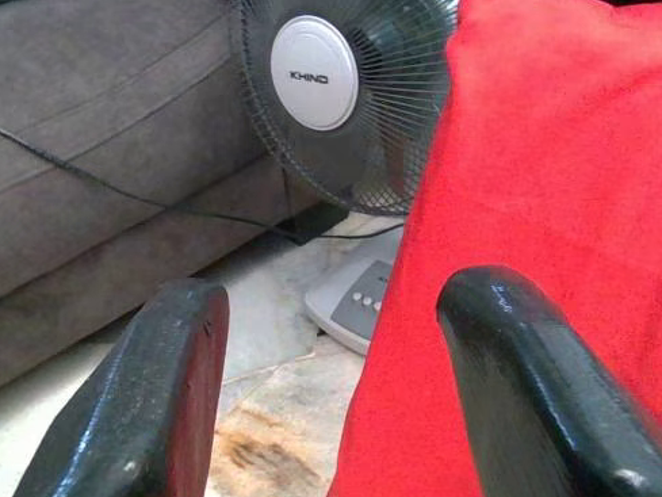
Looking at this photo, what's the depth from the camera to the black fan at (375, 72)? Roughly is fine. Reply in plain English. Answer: It's 0.49 m away.
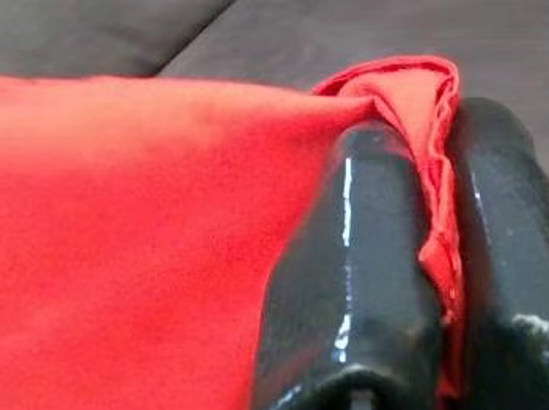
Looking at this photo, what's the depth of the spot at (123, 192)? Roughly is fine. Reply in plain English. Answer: It's 0.11 m away.
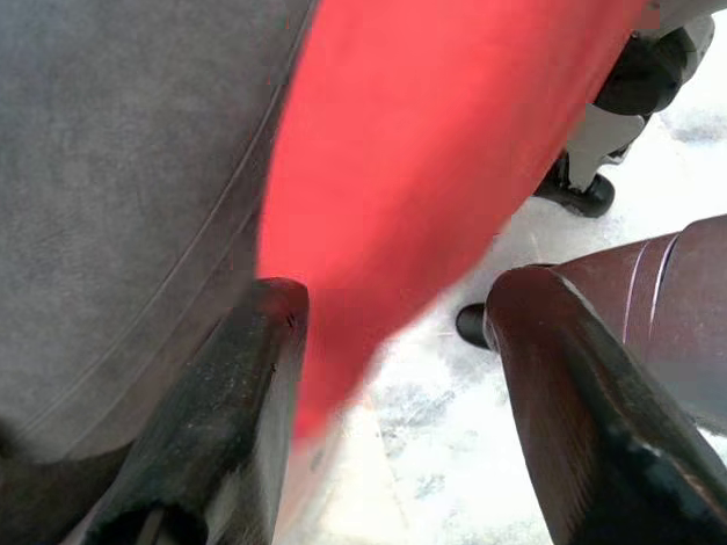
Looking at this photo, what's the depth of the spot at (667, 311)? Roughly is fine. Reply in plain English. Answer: It's 0.20 m away.
